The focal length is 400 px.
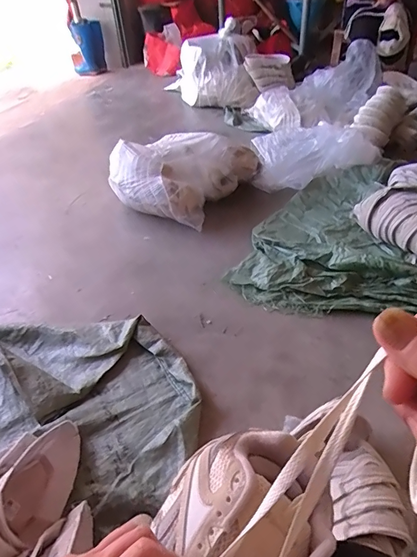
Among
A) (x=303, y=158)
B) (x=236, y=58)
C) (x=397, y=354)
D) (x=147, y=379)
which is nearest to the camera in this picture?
(x=397, y=354)

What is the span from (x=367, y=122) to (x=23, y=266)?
4.709ft

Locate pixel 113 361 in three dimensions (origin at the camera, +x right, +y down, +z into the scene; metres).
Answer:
(-0.226, 0.197, 0.955)

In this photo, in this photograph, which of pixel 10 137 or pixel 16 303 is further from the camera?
pixel 10 137

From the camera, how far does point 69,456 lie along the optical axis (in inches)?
30.87

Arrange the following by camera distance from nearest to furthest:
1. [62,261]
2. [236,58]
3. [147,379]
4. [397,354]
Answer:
[397,354], [147,379], [62,261], [236,58]

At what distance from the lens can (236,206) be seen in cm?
145.7

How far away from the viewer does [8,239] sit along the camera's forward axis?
1.468 meters

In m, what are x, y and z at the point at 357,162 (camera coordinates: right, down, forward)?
(0.575, -0.446, 1.547)

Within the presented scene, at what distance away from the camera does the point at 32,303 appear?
3.793 feet

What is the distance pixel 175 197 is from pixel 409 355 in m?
1.205

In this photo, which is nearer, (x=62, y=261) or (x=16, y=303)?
(x=16, y=303)

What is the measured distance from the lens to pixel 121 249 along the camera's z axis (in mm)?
1294

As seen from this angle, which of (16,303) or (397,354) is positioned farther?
(16,303)

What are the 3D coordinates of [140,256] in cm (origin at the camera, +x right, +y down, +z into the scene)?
(-21.4, -6.9, 125.8)

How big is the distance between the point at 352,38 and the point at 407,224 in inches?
55.16

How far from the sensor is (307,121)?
1.843 meters

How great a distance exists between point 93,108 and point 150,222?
1.125m

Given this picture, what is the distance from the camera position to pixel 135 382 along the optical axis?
921 mm

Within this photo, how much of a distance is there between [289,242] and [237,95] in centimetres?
131.9

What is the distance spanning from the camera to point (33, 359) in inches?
39.65

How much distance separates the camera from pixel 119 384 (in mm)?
919

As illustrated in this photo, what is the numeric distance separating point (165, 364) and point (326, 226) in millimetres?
721
